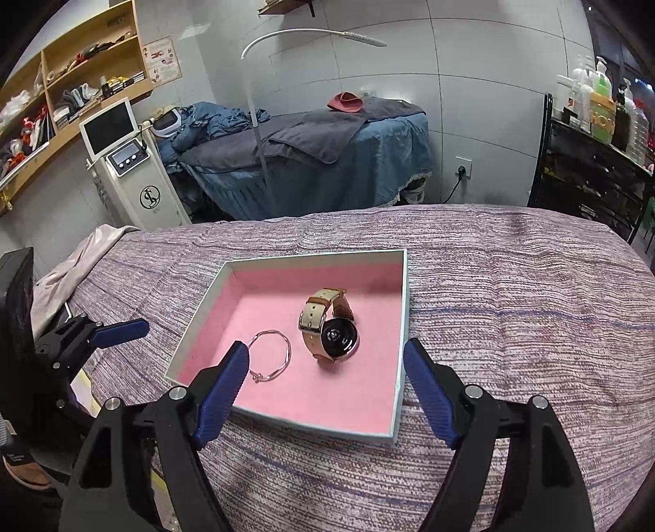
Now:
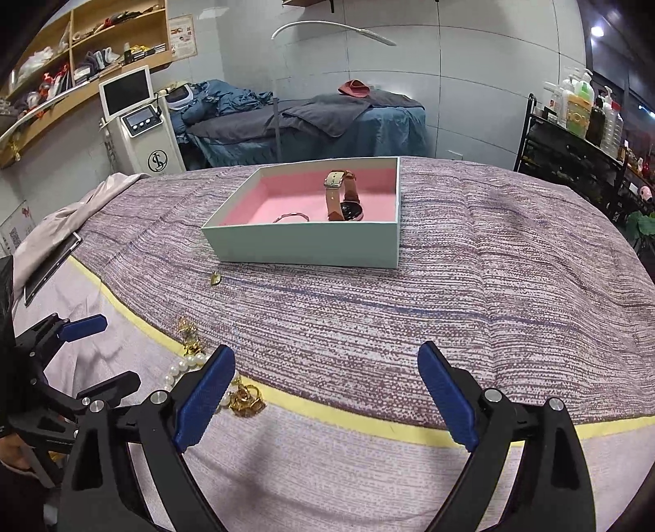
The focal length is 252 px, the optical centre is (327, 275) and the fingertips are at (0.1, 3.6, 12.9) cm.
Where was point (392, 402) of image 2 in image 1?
out of view
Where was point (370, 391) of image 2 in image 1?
out of view
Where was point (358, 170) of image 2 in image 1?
[352, 265]
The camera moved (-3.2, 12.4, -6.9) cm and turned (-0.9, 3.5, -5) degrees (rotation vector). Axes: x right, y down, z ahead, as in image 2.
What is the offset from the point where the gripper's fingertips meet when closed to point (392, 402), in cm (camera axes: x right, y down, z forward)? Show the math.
Match in image 1: out of view, so can't triangulate
Depth by eye ≈ 13.3 cm
Right of the camera ≈ 3.9 cm
Down from the camera ≈ 7.6 cm
Offset = (right, down, depth) − fingertips = (3.9, 7.6, 13.3) − (0.1, 3.6, 12.9) = (3.8, 4.0, 0.4) cm
Is that point where the fingertips would close? no
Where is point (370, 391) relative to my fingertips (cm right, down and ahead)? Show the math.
Match in image 1: out of view, so can't triangulate
Depth by eye ≈ 14.1 cm
Right of the camera ≈ 2.6 cm
Down from the camera ≈ 7.1 cm
Offset = (right, down, depth) − fingertips = (2.6, 7.1, 14.1) − (0.1, 3.6, 12.9) = (2.5, 3.5, 1.2) cm
Is that point where the fingertips would close? no
